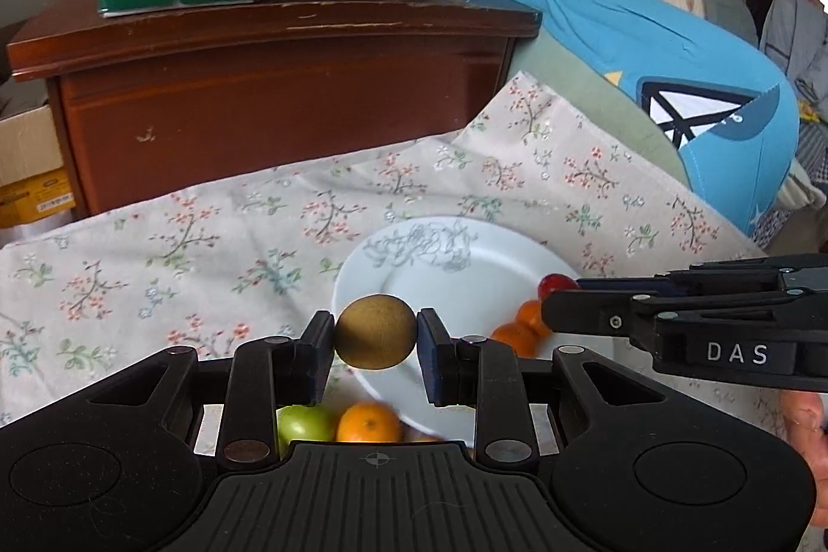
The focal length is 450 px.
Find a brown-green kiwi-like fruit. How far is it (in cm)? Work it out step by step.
Location: (374, 331)
Edges: (375, 294), (375, 370)
Size in the image = 370 - 294 = 76 px
True size ≈ 2.5 cm
Distance from the camera = focal length · true size / size in the image = 450 · 2.5 / 76 = 14.8 cm
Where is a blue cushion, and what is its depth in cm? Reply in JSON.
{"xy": [677, 63], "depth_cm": 31.8}
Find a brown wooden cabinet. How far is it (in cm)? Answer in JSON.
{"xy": [270, 80], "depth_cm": 34.5}
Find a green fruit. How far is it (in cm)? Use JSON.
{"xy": [305, 425], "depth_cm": 21.1}
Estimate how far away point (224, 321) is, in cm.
28.1
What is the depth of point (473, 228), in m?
0.376
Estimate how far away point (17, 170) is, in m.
0.360
